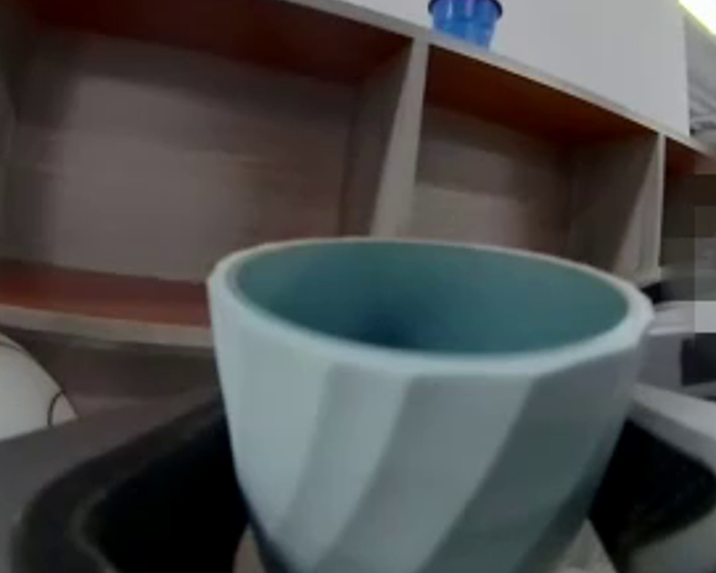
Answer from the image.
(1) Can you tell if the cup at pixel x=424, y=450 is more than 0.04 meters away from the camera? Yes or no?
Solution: yes
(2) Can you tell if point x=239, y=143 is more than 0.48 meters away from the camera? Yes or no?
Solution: no
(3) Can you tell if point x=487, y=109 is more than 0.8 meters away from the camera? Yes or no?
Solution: no
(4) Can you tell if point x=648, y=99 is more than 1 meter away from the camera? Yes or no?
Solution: no
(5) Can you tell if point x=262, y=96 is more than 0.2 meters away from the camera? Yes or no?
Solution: yes
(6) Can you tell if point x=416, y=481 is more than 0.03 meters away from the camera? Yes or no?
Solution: yes
